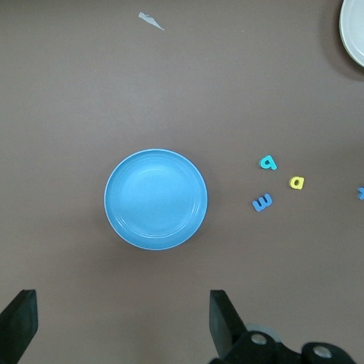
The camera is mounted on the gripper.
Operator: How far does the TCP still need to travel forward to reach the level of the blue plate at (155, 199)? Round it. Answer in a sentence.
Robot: Measured along the approach axis, the fingertips are short of the blue plate at (155, 199) by 42 centimeters.
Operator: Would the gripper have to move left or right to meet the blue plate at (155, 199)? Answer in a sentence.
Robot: For alignment with the blue plate at (155, 199), the direction of travel is right.
